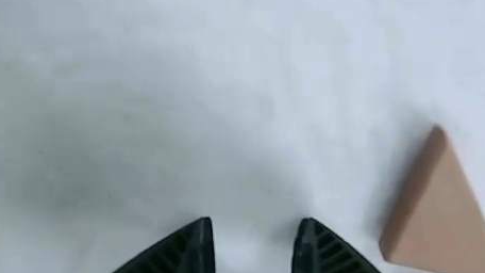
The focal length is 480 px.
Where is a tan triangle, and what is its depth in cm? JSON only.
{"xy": [444, 212], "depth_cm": 10.8}
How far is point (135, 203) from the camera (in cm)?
12.2
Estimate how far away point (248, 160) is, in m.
0.115
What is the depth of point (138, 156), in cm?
11.6
